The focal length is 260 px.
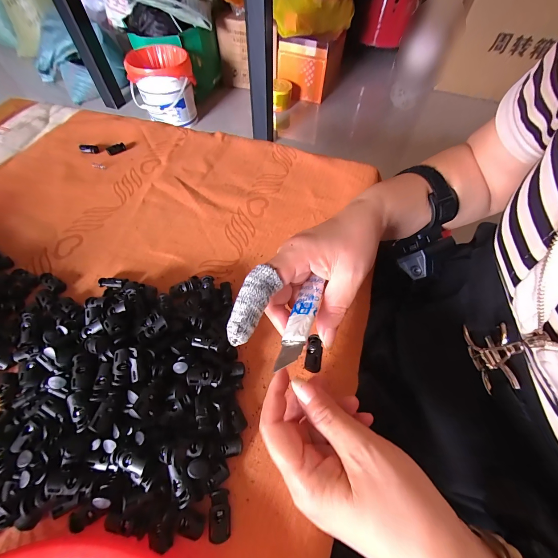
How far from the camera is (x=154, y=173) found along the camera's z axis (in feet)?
1.23

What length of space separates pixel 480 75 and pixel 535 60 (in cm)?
23.3

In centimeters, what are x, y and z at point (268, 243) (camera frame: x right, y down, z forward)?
(-1.2, -4.2, 31.4)

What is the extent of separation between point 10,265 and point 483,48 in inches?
83.67

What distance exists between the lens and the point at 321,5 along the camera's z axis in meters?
1.25

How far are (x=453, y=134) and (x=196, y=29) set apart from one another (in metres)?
1.54

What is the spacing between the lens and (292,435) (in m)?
0.16

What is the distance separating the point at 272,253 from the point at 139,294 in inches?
5.65

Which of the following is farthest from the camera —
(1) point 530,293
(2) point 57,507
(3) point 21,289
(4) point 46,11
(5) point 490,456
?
(4) point 46,11

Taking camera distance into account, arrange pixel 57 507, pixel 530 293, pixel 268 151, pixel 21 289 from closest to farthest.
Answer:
pixel 530 293, pixel 57 507, pixel 21 289, pixel 268 151

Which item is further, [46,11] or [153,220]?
[46,11]

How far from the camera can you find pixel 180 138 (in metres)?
0.42

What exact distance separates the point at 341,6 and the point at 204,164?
1.63 m

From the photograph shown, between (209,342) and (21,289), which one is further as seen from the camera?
(21,289)

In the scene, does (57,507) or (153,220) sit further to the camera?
(153,220)

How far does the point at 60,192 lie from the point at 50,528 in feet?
1.19

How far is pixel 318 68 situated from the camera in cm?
141.3

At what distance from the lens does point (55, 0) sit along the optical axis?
1023 millimetres

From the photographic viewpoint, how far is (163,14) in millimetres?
1139

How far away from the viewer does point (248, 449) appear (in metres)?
0.20

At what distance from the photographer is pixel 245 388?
0.23 m

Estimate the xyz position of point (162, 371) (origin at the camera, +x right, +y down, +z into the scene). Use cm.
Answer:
(-9.0, 7.1, 20.4)

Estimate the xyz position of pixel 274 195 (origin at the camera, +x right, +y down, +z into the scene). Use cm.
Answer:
(-0.6, -11.4, 35.9)
